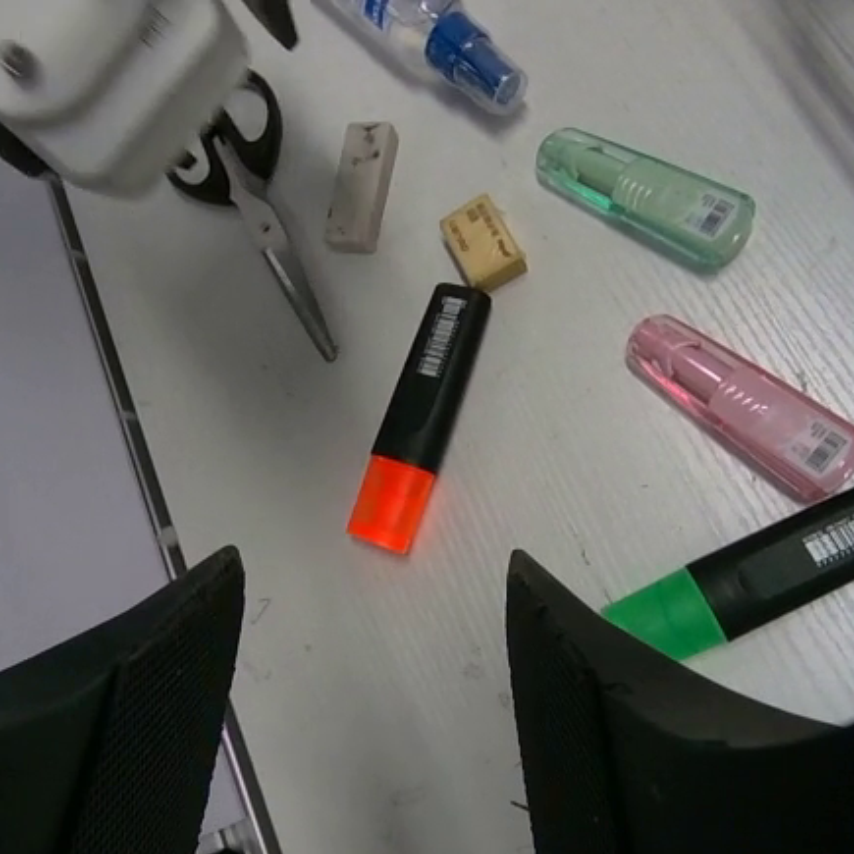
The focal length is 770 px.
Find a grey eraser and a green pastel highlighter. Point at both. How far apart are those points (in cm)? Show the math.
Grey eraser: pixel (368, 161), depth ≈ 32.2 cm
Green pastel highlighter: pixel (686, 214), depth ≈ 26.8 cm
Difference in the image plane ≈ 12.1 cm
Depth difference = 32.2 - 26.8 = 5.4 cm
Distance = sqrt(difference in the image plane^2 + depth difference^2) = sqrt(12.1^2 + 5.4^2) = 13.3 cm
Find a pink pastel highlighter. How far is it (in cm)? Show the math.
Location: (794, 440)
Edges: (629, 341), (848, 476)
Size in the image = sqrt((848 - 629)^2 + (476 - 341)^2) = 257 px
True size ≈ 8.4 cm
Depth = focal length * true size / size in the image = 770 * 8.4 / 257 = 25.2 cm
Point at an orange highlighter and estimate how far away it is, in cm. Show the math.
Location: (407, 456)
Edges: (375, 543), (467, 286)
Size in the image = sqrt((467 - 375)^2 + (543 - 286)^2) = 273 px
True size ≈ 10.5 cm
Depth = focal length * true size / size in the image = 770 * 10.5 / 273 = 29.6 cm
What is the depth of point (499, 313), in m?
0.30
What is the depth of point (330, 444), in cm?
31.9
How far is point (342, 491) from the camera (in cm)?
31.3
